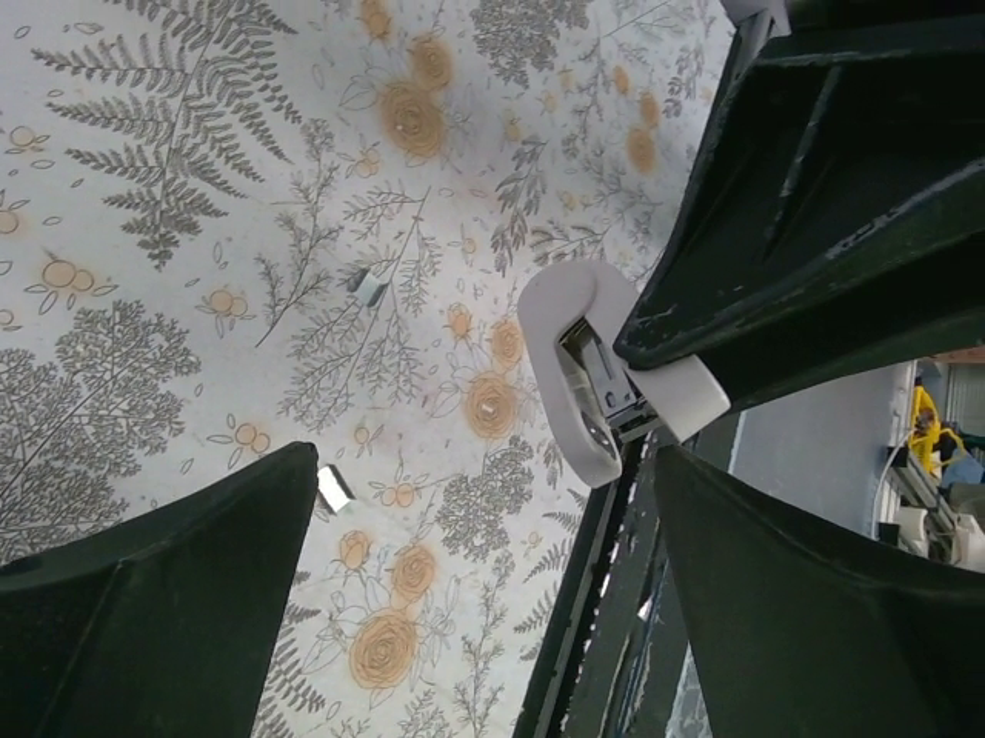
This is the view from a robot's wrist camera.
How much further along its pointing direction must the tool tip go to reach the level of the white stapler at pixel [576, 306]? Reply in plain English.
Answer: The forward distance from the fingertips along the gripper's pointing direction to the white stapler at pixel [576, 306] is 4.0 centimetres.
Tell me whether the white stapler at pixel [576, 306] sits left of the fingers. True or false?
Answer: false
